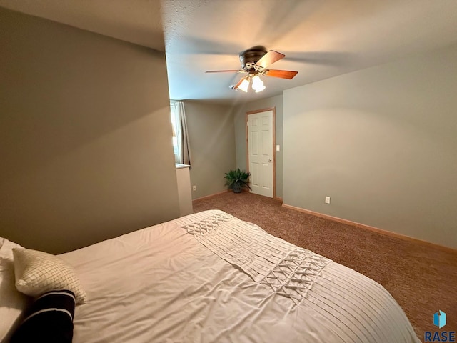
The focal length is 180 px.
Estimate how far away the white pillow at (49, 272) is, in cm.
86.3
